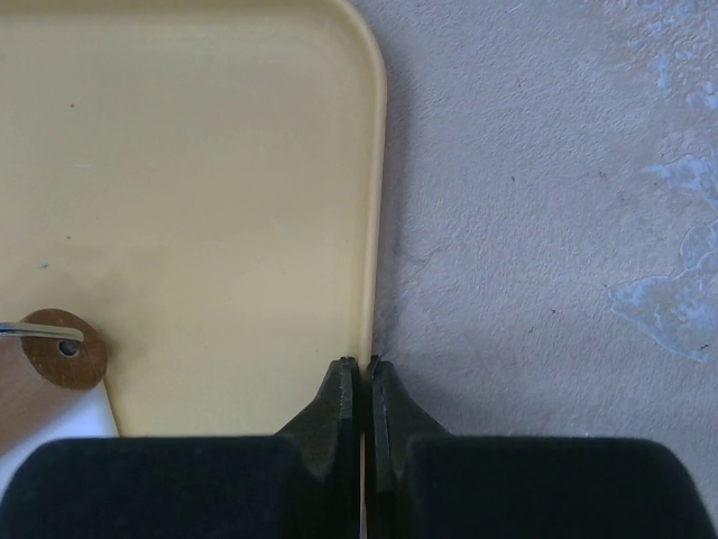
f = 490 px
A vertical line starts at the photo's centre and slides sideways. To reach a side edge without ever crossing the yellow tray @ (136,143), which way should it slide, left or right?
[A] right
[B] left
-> A
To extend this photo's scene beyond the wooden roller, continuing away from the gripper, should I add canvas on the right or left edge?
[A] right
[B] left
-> B
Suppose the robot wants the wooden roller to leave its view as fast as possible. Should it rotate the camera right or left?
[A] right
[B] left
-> A
